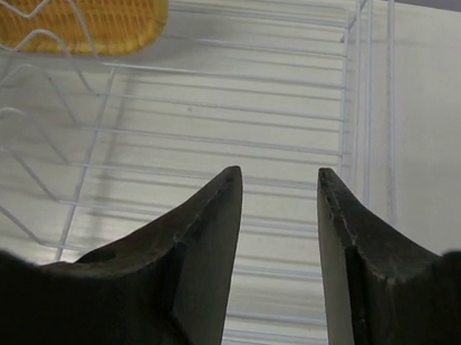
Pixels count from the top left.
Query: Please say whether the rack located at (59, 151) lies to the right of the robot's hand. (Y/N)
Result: N
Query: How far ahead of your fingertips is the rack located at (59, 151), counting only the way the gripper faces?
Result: Roughly 12.0 cm ahead of the tips.
